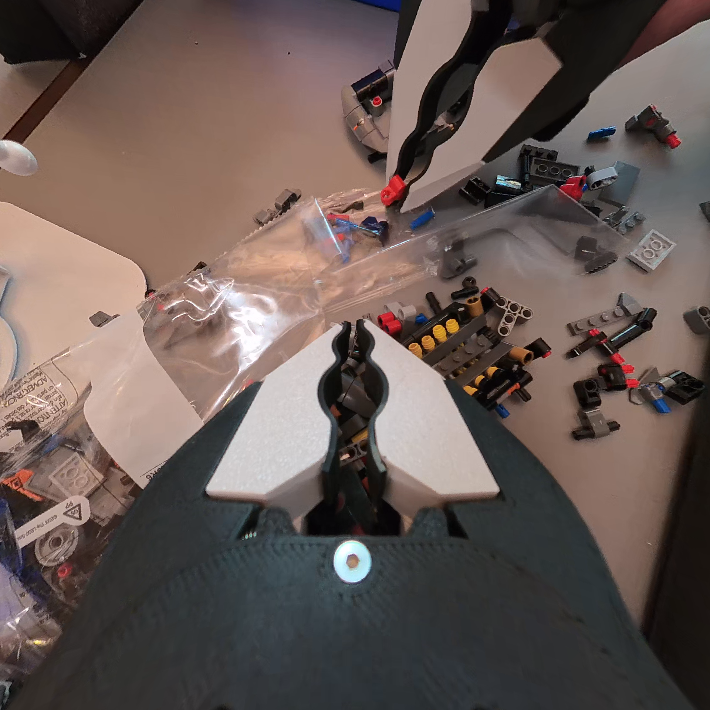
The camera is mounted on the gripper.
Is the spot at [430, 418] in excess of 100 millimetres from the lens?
no
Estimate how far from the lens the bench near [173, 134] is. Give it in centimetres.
The camera is 23.4 centimetres from the bench near [173, 134].
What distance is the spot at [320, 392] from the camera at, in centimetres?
Approximately 9.1 centimetres.
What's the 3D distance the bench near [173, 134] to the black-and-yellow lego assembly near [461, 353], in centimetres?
I'd say 27.4 centimetres.
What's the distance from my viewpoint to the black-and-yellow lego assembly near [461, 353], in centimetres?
Roughly 15.6 centimetres from the viewpoint.
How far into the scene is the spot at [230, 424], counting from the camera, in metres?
Maybe 0.080 metres.
